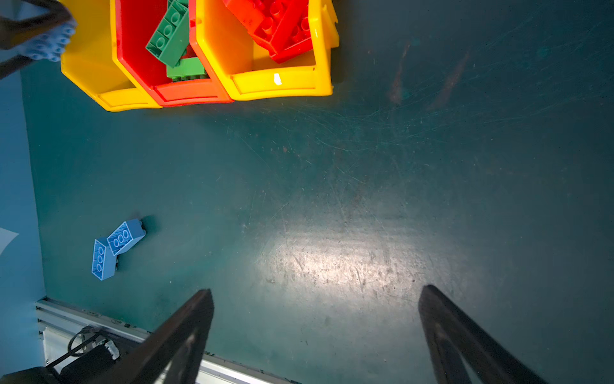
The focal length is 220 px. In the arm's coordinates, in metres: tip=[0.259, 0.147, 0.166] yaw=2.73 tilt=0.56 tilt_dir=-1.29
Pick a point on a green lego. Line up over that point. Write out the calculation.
Green lego: pixel (169, 42)
Where the gripper would land: (356, 221)
Error right in the picture ~ -0.207 m
Error up in the picture ~ 0.191 m
Picture right, in the arm's axes = (cos(yaw), sin(yaw)) = (cos(2.73), sin(2.73)) = (-0.916, 0.400)
Picture up, in the arm's axes = (-sin(yaw), cos(yaw)) = (-0.400, -0.916)
Move = error right * picture right + error up * picture up = -0.207 * (-0.916, 0.400) + 0.191 * (-0.400, -0.916) = (0.113, -0.258) m
Goal = tip + move = (0.259, 0.147) + (0.113, -0.258) = (0.372, -0.111) m
Distance to move = sqrt(0.113**2 + (-0.258)**2) = 0.282 m
Lined up already (within 0.02 m)? 0.282 >= 0.02, so no
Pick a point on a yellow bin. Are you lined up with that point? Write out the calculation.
Yellow bin: pixel (252, 77)
Where the gripper would land: (356, 221)
Error right in the picture ~ -0.101 m
Error up in the picture ~ 0.142 m
Picture right, in the arm's axes = (cos(yaw), sin(yaw)) = (cos(2.73), sin(2.73)) = (-0.916, 0.400)
Picture up, in the arm's axes = (-sin(yaw), cos(yaw)) = (-0.400, -0.916)
Move = error right * picture right + error up * picture up = -0.101 * (-0.916, 0.400) + 0.142 * (-0.400, -0.916) = (0.036, -0.170) m
Goal = tip + move = (0.259, 0.147) + (0.036, -0.170) = (0.295, -0.023) m
Distance to move = sqrt(0.036**2 + (-0.170)**2) = 0.174 m
Lined up (within 0.02 m)? 0.174 >= 0.02, so no
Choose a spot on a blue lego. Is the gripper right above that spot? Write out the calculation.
Blue lego: pixel (129, 234)
Where the gripper would land: (356, 221)
Error right in the picture ~ -0.357 m
Error up in the picture ~ -0.045 m
Picture right, in the arm's axes = (cos(yaw), sin(yaw)) = (cos(2.73), sin(2.73)) = (-0.916, 0.400)
Picture up, in the arm's axes = (-sin(yaw), cos(yaw)) = (-0.400, -0.916)
Move = error right * picture right + error up * picture up = -0.357 * (-0.916, 0.400) + (-0.045) * (-0.400, -0.916) = (0.345, -0.102) m
Goal = tip + move = (0.259, 0.147) + (0.345, -0.102) = (0.604, 0.045) m
Distance to move = sqrt(0.345**2 + (-0.102)**2) = 0.360 m
Lined up (within 0.02 m)? 0.360 >= 0.02, so no
